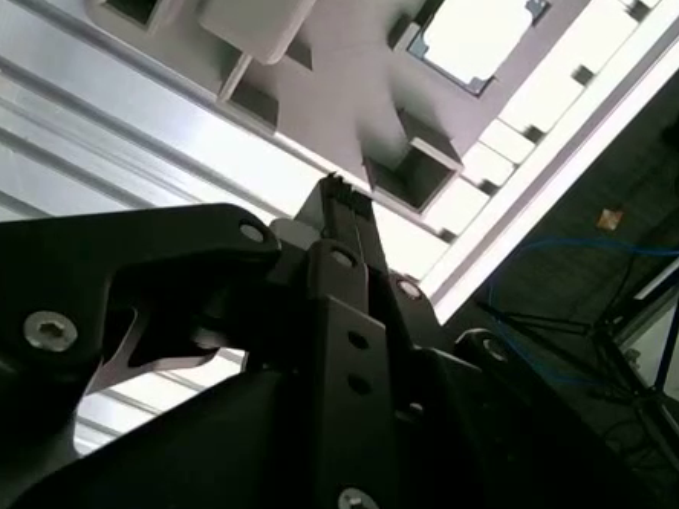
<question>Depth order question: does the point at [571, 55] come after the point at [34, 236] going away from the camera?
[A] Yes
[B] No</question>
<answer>A</answer>
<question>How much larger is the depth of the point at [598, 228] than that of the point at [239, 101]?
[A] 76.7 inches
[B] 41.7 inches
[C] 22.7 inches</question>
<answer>B</answer>
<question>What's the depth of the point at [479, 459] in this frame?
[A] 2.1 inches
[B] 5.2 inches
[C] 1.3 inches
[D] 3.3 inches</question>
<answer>D</answer>
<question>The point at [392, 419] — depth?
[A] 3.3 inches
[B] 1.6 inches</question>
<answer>A</answer>
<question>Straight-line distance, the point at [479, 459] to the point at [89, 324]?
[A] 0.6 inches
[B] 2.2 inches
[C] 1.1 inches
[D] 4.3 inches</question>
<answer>B</answer>
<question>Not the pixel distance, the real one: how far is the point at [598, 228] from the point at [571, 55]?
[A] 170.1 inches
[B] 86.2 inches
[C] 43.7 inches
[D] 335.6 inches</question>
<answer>C</answer>
